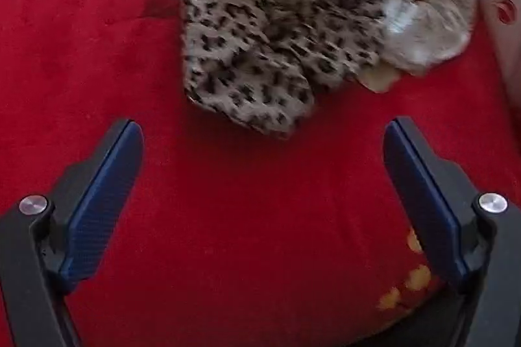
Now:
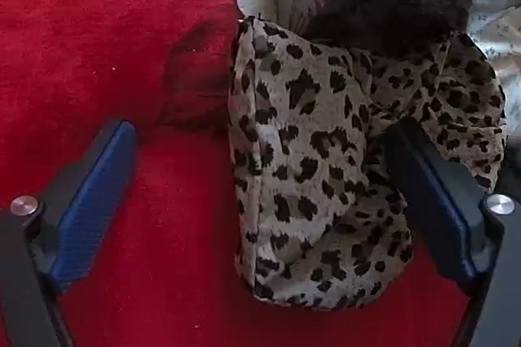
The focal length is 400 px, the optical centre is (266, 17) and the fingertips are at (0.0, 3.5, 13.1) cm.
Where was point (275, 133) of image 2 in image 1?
[202, 3]
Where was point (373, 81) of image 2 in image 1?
out of view
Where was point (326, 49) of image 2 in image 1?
out of view
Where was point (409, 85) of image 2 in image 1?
out of view
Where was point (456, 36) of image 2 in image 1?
out of view
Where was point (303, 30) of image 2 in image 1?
out of view
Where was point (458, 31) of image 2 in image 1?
out of view
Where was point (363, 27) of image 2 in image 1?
out of view
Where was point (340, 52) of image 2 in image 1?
out of view
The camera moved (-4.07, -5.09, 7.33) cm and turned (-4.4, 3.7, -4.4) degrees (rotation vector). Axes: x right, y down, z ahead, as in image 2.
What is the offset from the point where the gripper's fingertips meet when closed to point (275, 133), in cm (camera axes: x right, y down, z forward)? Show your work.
Same point in image 1: (202, 3)
Lens distortion: small
Corrected for the turn = (202, 3) rotated by (4.4, -3.7, 4.4) degrees = (177, -34)
Parallax in y = -34 − 133 = -167 px
Pixels from centre = -34 − 17 = -51 px
Depth = (focal length × move down − pixels from centre × move ahead) / parallax = (400 × (-5.09) − (-51) × 7.33) / (-167) = (-2036 − (-373.83)) / (-167) = -1662.17 / (-167) = 10.0 cm
Right of the camera = (x − centre x) × depth / focal length = (275 − 266) × 10.0 / 400 = 0.2 cm
Down from the camera = (y − centre y) × depth / focal length = (133 − 17) × 10.0 / 400 = 2.9 cm
From the fingertips = (right, down, depth) − fingertips = (0.2, 2.9, 10.0) − (0.0, 3.5, 13.1) = (0.2, -0.6, -3.1) cm
If I closed now, would that point be between the fingertips? maybe
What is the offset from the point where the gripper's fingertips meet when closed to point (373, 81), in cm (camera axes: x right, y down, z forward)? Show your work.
Same point in image 1: out of view, so can't triangulate
Depth by eye ≈ 11.7 cm
Right of the camera = (x − centre x) × depth / focal length = (373 − 266) × 11.7 / 400 = 3.1 cm
Down from the camera = (y − centre y) × depth / focal length = (81 − 17) × 11.7 / 400 = 1.9 cm
From the fingertips = (right, down, depth) − fingertips = (3.1, 1.9, 11.7) − (0.0, 3.5, 13.1) = (3.1, -1.6, -1.4) cm
If I closed now, would that point be between the fingertips? no
